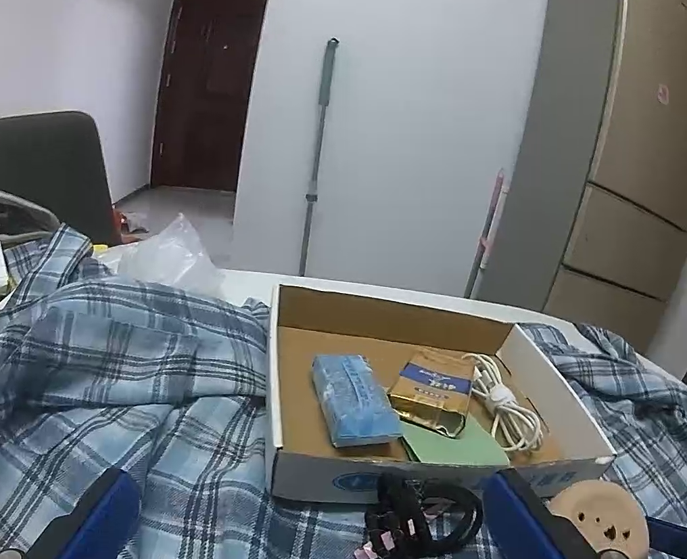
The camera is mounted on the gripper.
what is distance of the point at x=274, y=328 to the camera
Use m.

0.267

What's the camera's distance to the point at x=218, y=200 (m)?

3.690

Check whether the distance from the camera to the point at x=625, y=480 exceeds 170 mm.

yes

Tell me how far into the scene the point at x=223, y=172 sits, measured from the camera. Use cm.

380.9

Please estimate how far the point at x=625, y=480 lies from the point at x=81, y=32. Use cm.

296.9

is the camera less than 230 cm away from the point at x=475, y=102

yes

